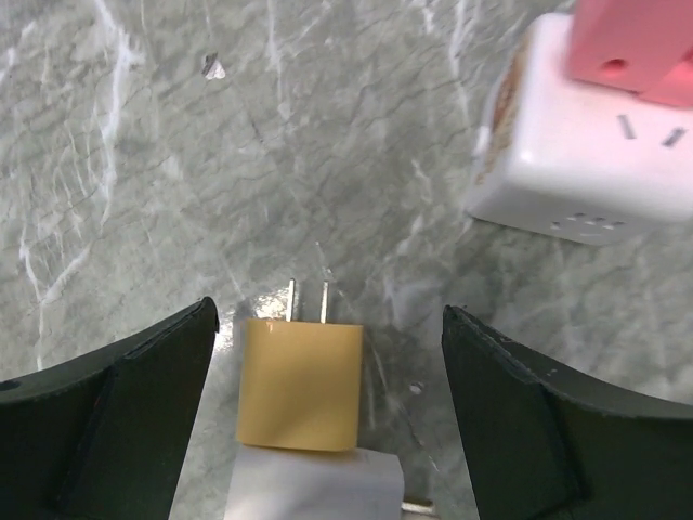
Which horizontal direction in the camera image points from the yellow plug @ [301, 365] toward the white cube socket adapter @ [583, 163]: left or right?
right

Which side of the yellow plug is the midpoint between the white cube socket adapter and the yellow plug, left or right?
right

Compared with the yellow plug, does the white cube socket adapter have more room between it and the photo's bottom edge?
yes

